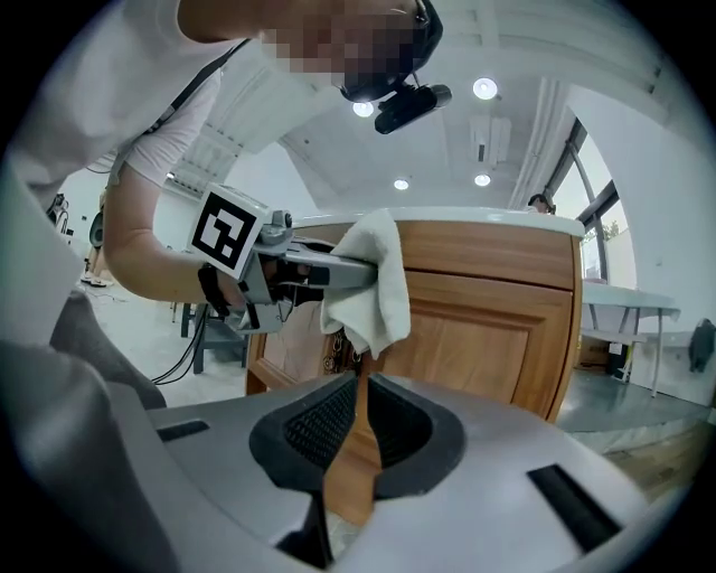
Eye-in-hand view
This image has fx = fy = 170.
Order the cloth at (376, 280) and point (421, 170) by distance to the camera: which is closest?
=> The cloth at (376, 280)
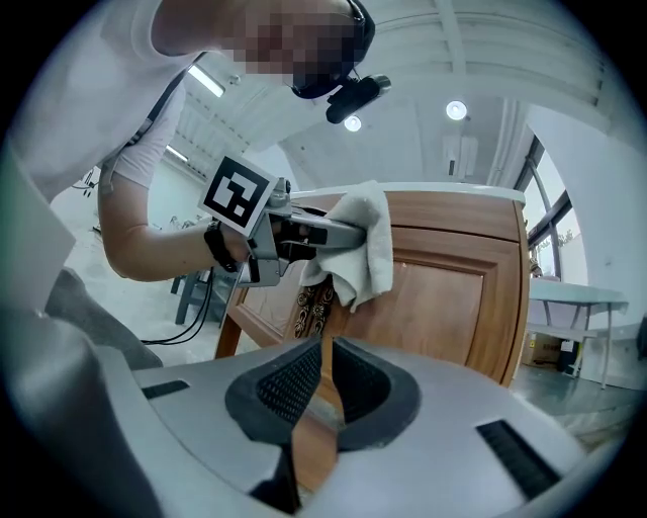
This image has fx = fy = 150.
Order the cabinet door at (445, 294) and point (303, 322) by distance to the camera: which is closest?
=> The cabinet door at (445, 294)
